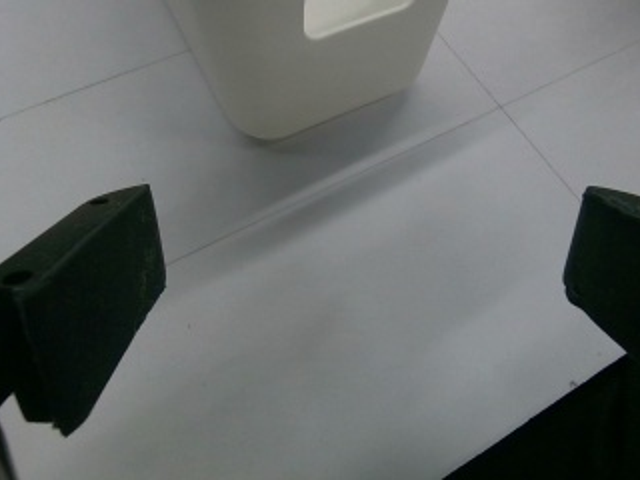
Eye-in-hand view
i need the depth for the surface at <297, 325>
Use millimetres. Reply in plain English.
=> The estimated depth of the surface at <297, 325> from the camera is 152 mm.
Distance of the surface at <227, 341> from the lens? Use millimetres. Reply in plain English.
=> Seen from the camera, the surface at <227, 341> lies at a depth of 149 mm.
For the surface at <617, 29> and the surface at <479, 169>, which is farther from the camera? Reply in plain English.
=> Comparing how far the surface at <617, 29> and the surface at <479, 169> are from the camera, the farther is the surface at <617, 29>.
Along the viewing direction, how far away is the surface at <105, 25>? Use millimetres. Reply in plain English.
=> In this image, the depth of the surface at <105, 25> is roughly 205 mm.
